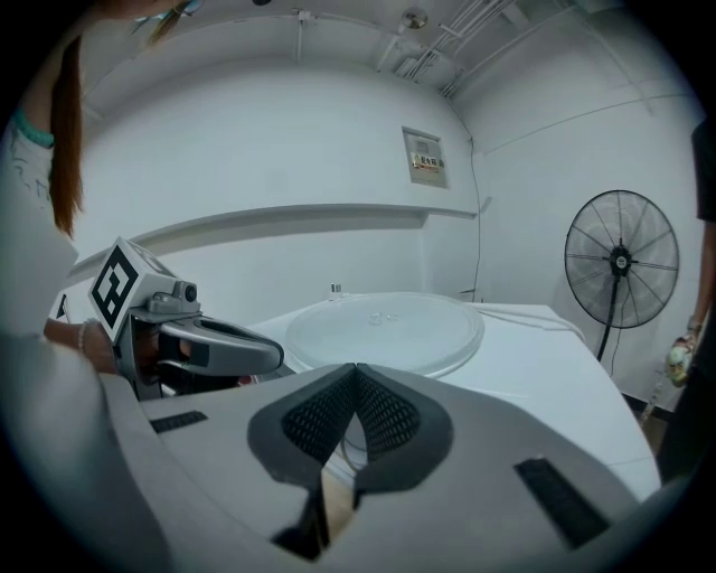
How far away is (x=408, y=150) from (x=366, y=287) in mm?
1233

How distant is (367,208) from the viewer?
122.4 cm

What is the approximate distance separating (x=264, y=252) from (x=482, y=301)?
79.01 inches

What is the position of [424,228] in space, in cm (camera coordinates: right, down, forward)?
(58.8, -47.3, 140.8)

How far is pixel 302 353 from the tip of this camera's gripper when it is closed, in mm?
86

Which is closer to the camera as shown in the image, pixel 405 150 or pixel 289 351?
pixel 289 351

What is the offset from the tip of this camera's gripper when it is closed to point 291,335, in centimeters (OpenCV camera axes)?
(-8.5, 2.0, 11.0)

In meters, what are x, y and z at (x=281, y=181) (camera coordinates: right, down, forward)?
(-0.490, -0.638, 0.929)

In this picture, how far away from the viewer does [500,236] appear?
4.175ft

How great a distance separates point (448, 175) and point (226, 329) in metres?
1.86

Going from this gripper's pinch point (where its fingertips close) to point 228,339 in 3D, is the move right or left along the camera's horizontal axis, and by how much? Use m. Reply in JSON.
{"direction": "left", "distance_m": 0.094}

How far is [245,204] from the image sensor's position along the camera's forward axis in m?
0.88

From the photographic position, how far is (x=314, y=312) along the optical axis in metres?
0.31

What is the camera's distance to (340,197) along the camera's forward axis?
1056 millimetres

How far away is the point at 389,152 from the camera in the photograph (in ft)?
3.68

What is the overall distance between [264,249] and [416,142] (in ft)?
5.14

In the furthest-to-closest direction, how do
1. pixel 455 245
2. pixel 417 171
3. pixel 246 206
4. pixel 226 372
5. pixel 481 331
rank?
1. pixel 455 245
2. pixel 417 171
3. pixel 246 206
4. pixel 481 331
5. pixel 226 372

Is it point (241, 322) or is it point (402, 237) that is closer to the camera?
point (241, 322)

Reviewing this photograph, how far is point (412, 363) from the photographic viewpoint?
0.458ft

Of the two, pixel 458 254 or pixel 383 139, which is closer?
pixel 383 139

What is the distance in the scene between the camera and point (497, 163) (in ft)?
3.75

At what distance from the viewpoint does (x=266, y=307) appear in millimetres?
1110

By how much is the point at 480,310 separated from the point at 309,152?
4.202 ft

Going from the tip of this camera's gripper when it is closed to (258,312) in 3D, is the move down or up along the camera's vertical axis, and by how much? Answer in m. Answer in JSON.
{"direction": "down", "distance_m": 0.167}

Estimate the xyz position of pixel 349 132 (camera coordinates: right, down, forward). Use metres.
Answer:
(-0.065, -1.109, 1.010)

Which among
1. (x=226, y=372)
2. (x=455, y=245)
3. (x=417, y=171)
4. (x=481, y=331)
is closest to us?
(x=226, y=372)

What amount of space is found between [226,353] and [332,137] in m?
1.40
